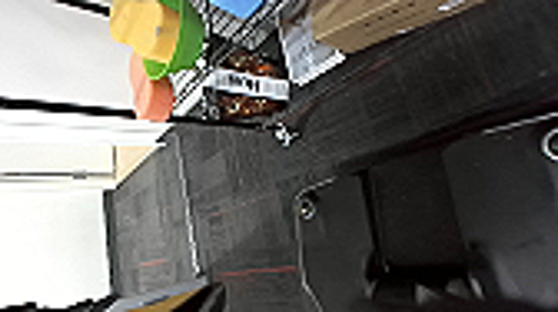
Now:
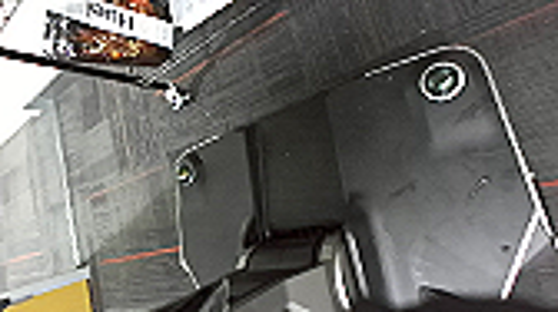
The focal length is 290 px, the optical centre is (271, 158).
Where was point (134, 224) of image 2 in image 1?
[246, 243]
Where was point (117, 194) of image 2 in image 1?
[231, 215]
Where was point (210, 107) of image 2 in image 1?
[316, 144]
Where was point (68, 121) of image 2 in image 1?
[189, 151]
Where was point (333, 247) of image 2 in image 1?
[458, 290]
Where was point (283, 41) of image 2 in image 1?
[387, 85]
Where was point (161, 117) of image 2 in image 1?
[270, 151]
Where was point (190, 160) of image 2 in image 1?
[310, 199]
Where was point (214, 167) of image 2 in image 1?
[331, 205]
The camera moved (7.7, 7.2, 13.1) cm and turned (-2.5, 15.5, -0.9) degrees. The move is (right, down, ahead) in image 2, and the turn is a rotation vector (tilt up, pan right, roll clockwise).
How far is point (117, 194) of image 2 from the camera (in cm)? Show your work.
Same point in image 1: (231, 215)
Lens distortion: small
Without the rotation = (231, 215) rotated by (2.5, -15.5, 0.9) degrees = (146, 205)
Parallax in x = 146 - 117 = 29 px
Pixels from centre = 146 - 271 = -125 px
Depth = (focal length × move right - pixels from centre × move ahead) / parallax = (290 × 7.7 - (-125) × 13.1) / 29 = (2233 - (-1637.5)) / 29 = 3870.5 / 29 = 133.5 cm
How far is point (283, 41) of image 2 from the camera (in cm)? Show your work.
Same point in image 1: (387, 85)
Lens distortion: small
Without the rotation = (387, 85) rotated by (2.5, -15.5, 0.9) degrees = (305, 78)
Parallax in y = 78 - 41 = 37 px
Pixels from centre = 78 - 158 = -80 px
Depth = (focal length × move down - pixels from centre × move ahead) / parallax = (290 × 7.2 - (-80) × 13.1) / 37 = (2088 - (-1048)) / 37 = 3136 / 37 = 84.8 cm
